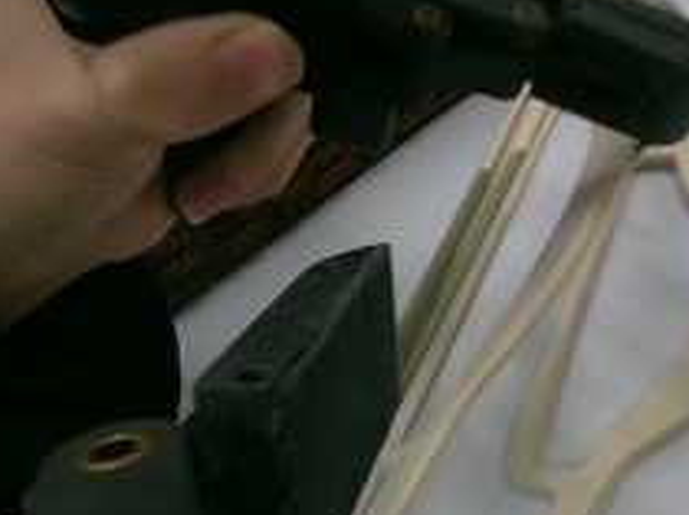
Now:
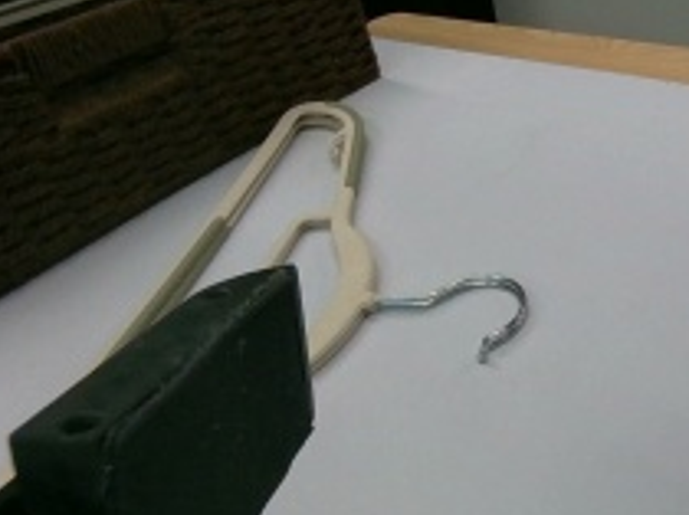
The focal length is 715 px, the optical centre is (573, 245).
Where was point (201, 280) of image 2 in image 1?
[510, 237]
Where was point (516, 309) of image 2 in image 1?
out of view
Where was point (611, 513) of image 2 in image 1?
out of view
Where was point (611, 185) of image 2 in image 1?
out of view
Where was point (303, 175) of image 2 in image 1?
hidden
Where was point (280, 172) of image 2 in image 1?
hidden
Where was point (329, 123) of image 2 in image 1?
hidden
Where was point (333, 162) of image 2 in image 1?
hidden
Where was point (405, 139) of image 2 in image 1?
out of view
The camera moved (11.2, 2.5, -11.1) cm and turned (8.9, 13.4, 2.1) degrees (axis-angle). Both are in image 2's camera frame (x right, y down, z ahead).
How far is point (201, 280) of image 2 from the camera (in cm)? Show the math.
Same point in image 1: (510, 237)
Lens distortion: small
With the camera's turn undone = (510, 237) rotated by (-8.9, -13.4, -2.1) degrees = (334, 357)
Parallax in x = 334 - 201 = 133 px
Pixels from centre = 334 - 573 = -239 px
Depth = (focal length * move right - pixels from centre * move ahead) / parallax = (715 * 11.2 - (-239) * (-11.1)) / 133 = (8008 - 2652.9) / 133 = 5355.1 / 133 = 40.3 cm
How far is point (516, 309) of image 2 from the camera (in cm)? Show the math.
Same point in image 1: out of view, so can't triangulate
Depth by eye: about 33.8 cm
